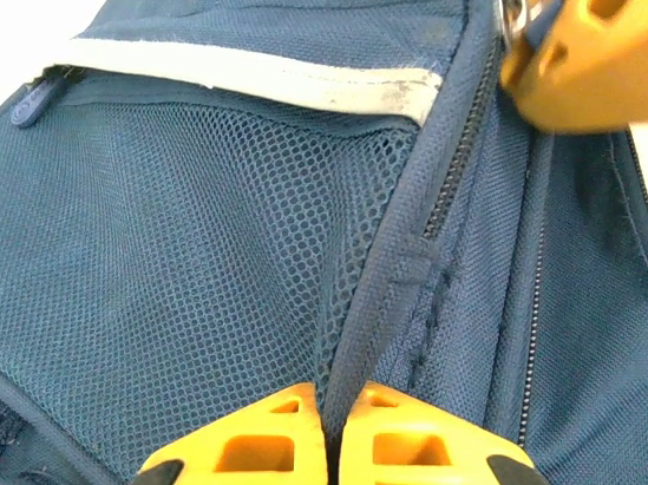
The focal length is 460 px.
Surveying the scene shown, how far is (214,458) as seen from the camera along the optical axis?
0.065m

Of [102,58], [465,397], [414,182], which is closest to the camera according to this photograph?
[414,182]

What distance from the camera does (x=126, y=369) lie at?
123mm

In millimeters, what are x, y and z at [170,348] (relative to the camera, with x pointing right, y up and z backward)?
(-39, -27, -119)

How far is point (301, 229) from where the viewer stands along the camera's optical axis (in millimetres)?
104

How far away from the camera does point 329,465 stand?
7.1cm

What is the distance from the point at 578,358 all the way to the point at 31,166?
0.201 m

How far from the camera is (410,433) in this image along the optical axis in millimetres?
72

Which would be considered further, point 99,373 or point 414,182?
point 99,373

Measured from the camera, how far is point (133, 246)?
13.6 cm

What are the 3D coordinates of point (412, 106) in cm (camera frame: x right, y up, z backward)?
(1.6, 2.5, -8.5)

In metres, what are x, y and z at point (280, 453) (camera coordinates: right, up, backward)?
(-0.007, -0.033, -0.073)

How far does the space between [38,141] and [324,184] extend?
14.0 cm

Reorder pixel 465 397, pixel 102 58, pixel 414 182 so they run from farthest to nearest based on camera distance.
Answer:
pixel 102 58, pixel 465 397, pixel 414 182

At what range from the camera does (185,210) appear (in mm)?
129

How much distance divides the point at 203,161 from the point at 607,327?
0.422 ft

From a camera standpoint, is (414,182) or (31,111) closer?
(414,182)

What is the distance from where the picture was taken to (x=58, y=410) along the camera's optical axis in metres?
0.127

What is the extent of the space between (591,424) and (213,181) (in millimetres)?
125

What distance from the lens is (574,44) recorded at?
83 mm

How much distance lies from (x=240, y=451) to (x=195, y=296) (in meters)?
0.055

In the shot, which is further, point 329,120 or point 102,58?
point 102,58
